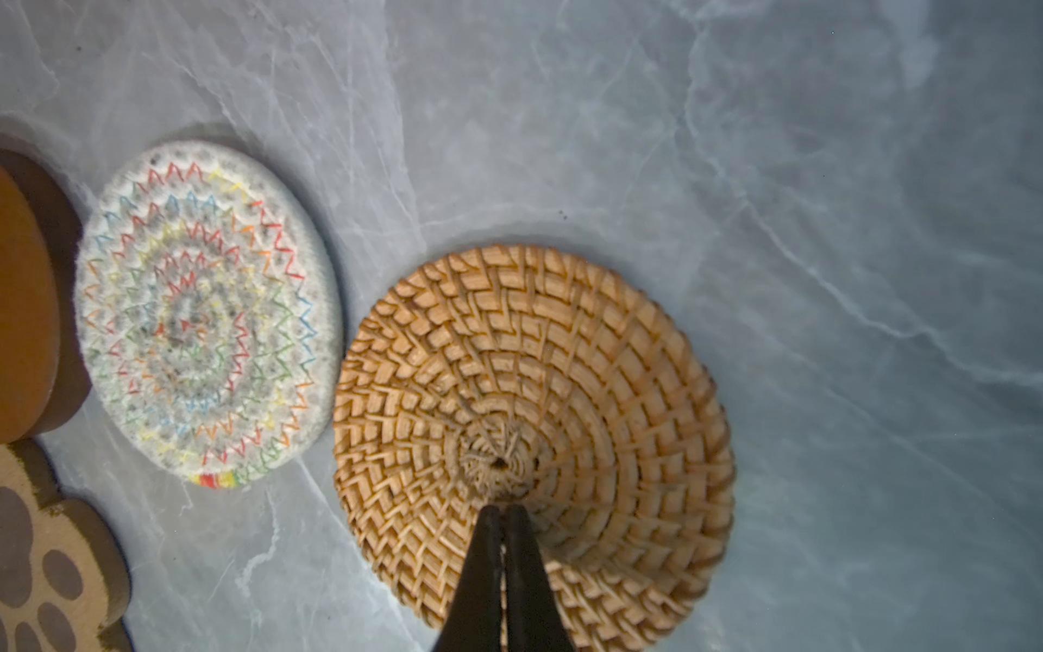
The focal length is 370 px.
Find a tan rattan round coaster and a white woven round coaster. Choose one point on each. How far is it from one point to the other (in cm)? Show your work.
Tan rattan round coaster: at (536, 368), depth ≈ 9.0 cm
White woven round coaster: at (207, 316), depth ≈ 11.8 cm
Difference across the image ≈ 10.4 cm
Depth difference = 11.8 − 9.0 = 2.8 cm
Distance = √(difference across the image² + depth difference²) = √(10.4² + 2.8²) = 10.8 cm
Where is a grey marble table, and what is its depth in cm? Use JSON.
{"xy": [791, 169], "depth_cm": 7.9}
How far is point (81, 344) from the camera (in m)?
0.135
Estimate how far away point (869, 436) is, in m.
0.079
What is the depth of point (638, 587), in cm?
8.8
